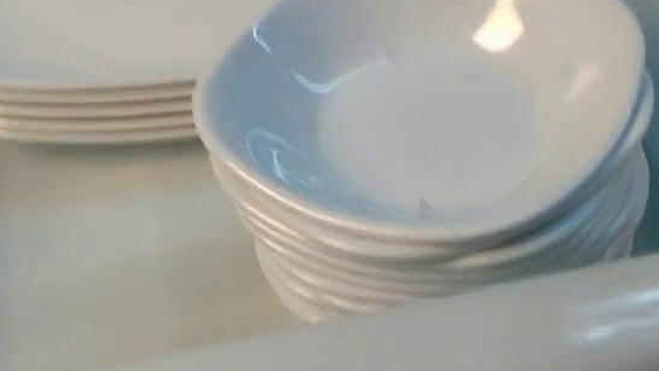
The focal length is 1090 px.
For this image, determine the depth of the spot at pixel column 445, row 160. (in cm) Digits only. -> 33.4
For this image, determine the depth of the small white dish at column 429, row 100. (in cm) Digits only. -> 35.2
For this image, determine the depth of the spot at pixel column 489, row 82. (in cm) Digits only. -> 35.3
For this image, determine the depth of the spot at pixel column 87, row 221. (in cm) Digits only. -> 45.3
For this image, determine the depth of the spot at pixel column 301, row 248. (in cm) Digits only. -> 31.6
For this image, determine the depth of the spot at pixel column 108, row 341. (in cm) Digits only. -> 41.5
